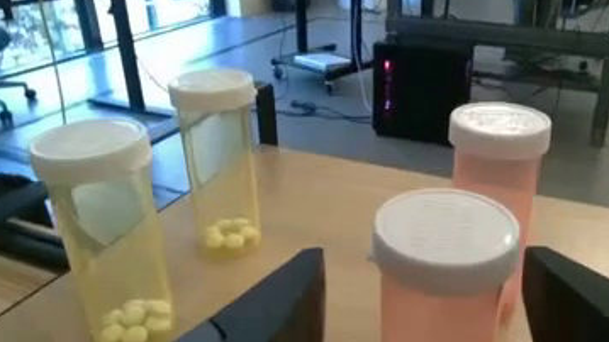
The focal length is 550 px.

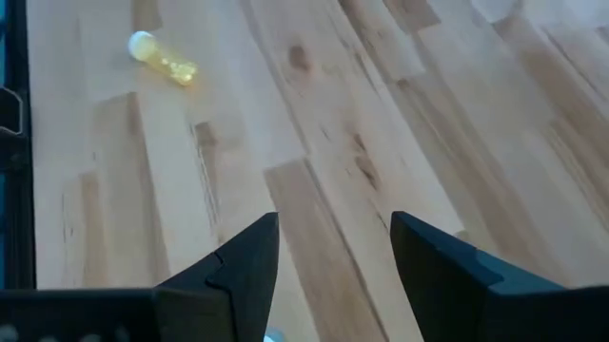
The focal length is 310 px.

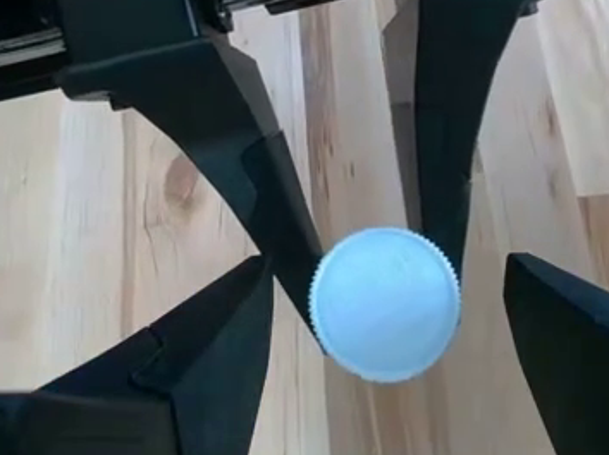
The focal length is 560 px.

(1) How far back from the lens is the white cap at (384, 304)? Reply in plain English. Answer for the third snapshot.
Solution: The distance from the camera to the white cap at (384, 304) is 3.8 inches.
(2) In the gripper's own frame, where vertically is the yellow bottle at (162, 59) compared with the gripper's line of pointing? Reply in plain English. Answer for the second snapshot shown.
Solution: In the gripper frame, the yellow bottle at (162, 59)'s up/down displacement from the approach line is 2.1 inches up.
